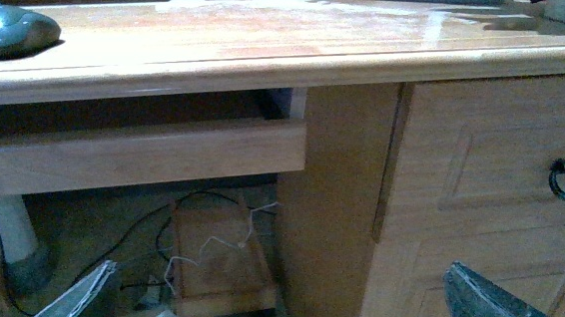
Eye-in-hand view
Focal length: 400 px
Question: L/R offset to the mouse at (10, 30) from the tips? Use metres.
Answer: 0.203 metres to the left, more or less.

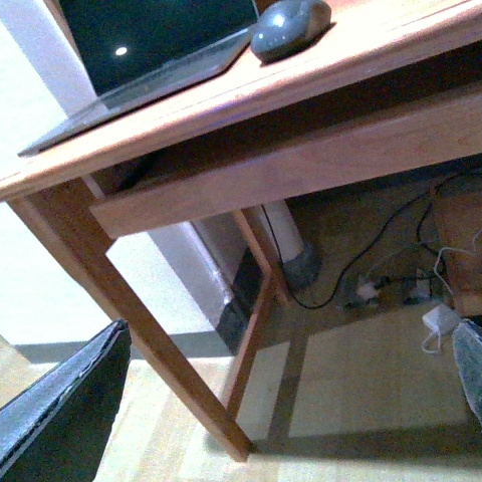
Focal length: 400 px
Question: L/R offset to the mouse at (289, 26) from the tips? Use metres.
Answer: 0.017 metres to the right, more or less.

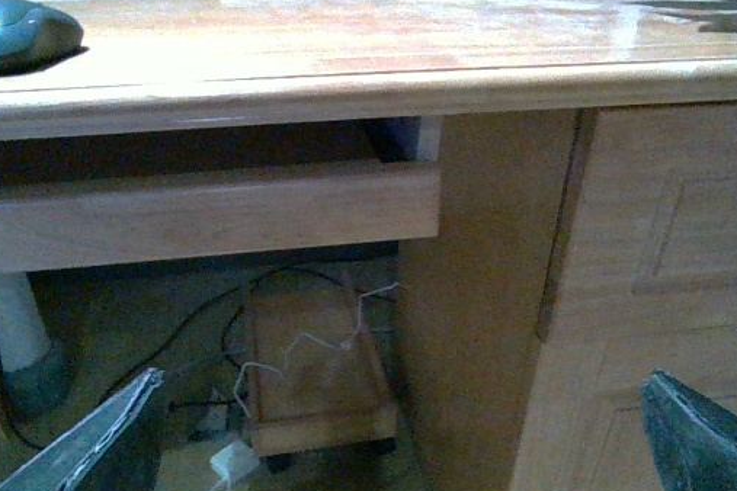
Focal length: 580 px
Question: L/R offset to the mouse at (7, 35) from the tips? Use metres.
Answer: 0.202 metres to the left, more or less.

